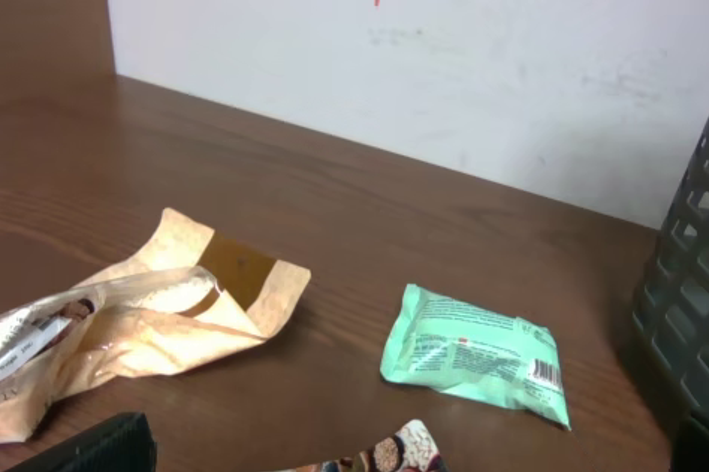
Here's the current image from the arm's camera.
1. Of the tan wrapper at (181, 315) or the green packet at (467, 351), which would a left-moving sweep hit last?
Options: the tan wrapper | the green packet
the tan wrapper
2. After a horizontal flip of the image, would the tan wrapper sit on the left side of the green packet at (467, 351)?
Options: yes | no
no
